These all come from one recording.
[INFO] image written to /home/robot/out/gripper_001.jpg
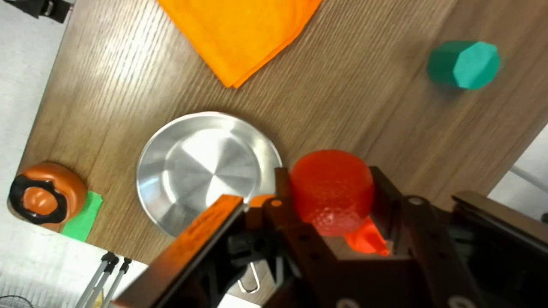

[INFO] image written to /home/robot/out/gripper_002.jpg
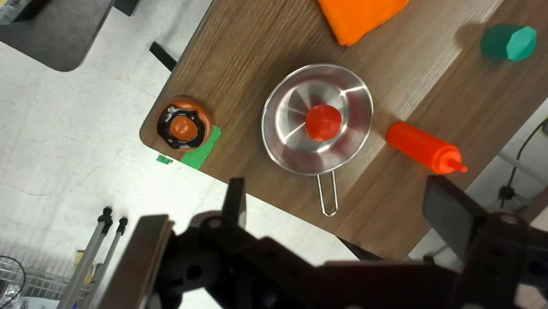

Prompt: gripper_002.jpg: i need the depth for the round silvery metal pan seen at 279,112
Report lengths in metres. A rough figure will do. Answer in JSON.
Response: {"value_m": 0.39}

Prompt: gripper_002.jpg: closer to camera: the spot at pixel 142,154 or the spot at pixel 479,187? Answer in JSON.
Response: {"value": "spot at pixel 142,154"}

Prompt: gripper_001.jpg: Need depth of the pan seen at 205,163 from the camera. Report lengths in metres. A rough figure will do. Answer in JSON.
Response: {"value_m": 0.31}

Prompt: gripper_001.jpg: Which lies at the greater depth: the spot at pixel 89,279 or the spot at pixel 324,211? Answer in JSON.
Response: {"value": "spot at pixel 89,279"}

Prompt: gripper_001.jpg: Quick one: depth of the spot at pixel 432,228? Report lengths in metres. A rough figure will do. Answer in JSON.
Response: {"value_m": 0.10}

